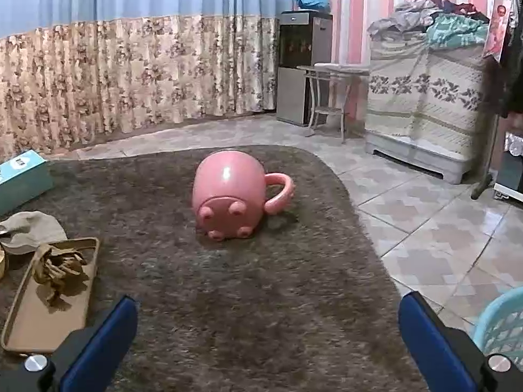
Suppose another picture is butted against this photo's left edge. Is the grey crumpled wrapper nearer that shared border than the opposite edge?
yes
If objects are stored in an array ordered by image column, with index 0 at the left, which gets the last index: the grey crumpled wrapper or the pink mug?
the pink mug
Panning which way, right or left, would carry the tan tray near (43,319) out of view before it ever reaches the centre?
right
Stitching this image onto the left end of a panorama, would the tan tray near (43,319) sit nearer the stitch line than the far edge?
no
The teal box near (14,183) lands on which side, left or right, if the image is flipped side-to-side?
right
